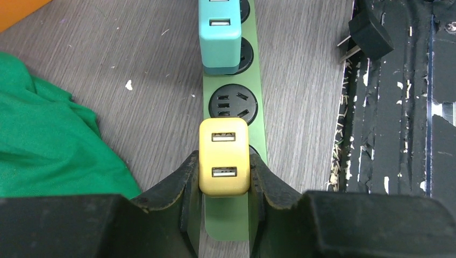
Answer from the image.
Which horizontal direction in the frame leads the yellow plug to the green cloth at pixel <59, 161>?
Left.

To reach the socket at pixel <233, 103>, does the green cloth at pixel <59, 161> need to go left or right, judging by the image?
Right.

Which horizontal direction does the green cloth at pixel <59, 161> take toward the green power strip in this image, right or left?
Right.

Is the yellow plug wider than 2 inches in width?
No.

